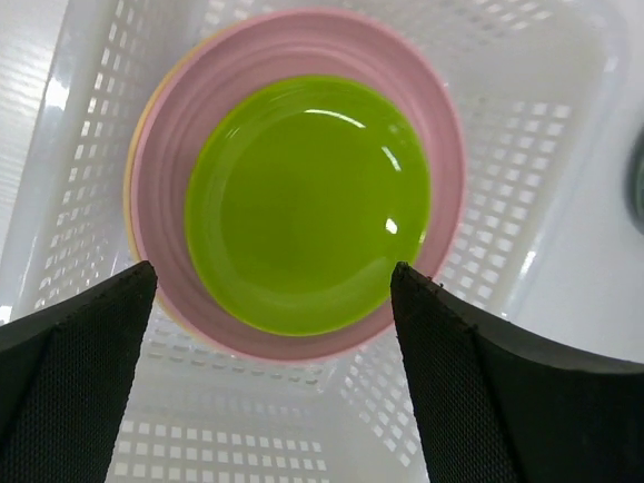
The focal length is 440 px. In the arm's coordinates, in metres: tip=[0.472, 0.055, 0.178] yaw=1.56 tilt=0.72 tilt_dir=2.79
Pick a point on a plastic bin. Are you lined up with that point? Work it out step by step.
Plastic bin: pixel (526, 48)
Spot straight below the gripper: (229, 217)
Offset right in the picture ~ 0.172 m
Offset up in the picture ~ 0.095 m
Picture right, in the arm's axes = (cos(yaw), sin(yaw)) = (cos(1.56), sin(1.56)) = (0.011, 1.000)
Picture up, in the arm's axes = (-sin(yaw), cos(yaw)) = (-1.000, 0.011)
Move = offset right * picture right + offset up * picture up = 0.172 * (0.011, 1.000) + 0.095 * (-1.000, 0.011) = (-0.093, 0.173) m
Target = tip + move = (0.472, 0.055) + (-0.093, 0.173) = (0.379, 0.228) m
Distance to move = sqrt((-0.093)**2 + 0.173**2) = 0.196 m
Lined up (within 0.02 m)? 0.196 >= 0.02, so no
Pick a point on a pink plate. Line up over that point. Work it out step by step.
Pink plate: pixel (277, 46)
Spot straight below the gripper: (229, 217)
Offset right in the picture ~ 0.025 m
Offset up in the picture ~ 0.088 m
Picture right, in the arm's axes = (cos(yaw), sin(yaw)) = (cos(1.56), sin(1.56)) = (0.011, 1.000)
Picture up, in the arm's axes = (-sin(yaw), cos(yaw)) = (-1.000, 0.011)
Move = offset right * picture right + offset up * picture up = 0.025 * (0.011, 1.000) + 0.088 * (-1.000, 0.011) = (-0.088, 0.026) m
Target = tip + move = (0.472, 0.055) + (-0.088, 0.026) = (0.384, 0.081) m
Distance to move = sqrt((-0.088)**2 + 0.026**2) = 0.092 m
Lined up to begin with (within 0.02 m)? 0.092 >= 0.02, so no
